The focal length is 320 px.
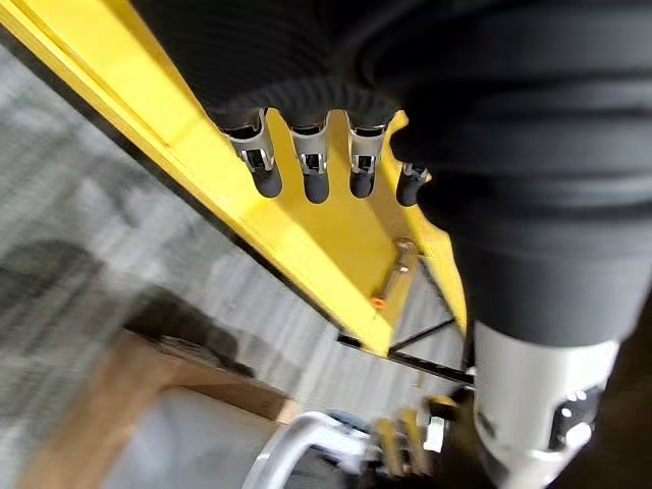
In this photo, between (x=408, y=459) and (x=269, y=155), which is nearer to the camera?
(x=269, y=155)

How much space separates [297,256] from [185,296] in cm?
25.3

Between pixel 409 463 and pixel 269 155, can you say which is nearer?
pixel 269 155

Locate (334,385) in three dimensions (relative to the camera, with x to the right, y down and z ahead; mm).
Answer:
(6, 460, 1200)

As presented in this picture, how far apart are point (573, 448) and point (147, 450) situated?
0.489 meters

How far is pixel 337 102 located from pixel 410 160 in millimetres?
31

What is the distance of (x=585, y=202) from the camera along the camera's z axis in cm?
4.9

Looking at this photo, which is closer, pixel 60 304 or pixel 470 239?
pixel 470 239

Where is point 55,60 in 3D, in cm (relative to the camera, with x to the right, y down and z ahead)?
(-30.6, -22.4, 34.9)

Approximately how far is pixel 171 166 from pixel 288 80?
0.465m

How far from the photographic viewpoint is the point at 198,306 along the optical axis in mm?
707

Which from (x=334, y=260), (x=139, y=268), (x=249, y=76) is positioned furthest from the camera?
(x=334, y=260)

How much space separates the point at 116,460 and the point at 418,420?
1.380 ft

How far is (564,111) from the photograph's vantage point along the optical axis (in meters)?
0.044

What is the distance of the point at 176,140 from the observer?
46.1cm

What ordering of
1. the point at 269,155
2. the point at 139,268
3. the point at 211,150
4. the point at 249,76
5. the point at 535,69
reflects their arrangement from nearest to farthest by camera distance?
the point at 535,69
the point at 249,76
the point at 269,155
the point at 211,150
the point at 139,268

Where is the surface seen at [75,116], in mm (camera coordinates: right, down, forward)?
(-415, -237, 516)

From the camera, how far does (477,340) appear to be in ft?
0.243

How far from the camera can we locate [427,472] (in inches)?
8.48

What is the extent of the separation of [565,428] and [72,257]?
0.657 m

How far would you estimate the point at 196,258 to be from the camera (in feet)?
2.283

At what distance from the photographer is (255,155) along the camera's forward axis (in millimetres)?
146

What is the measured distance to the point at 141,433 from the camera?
43.5 centimetres
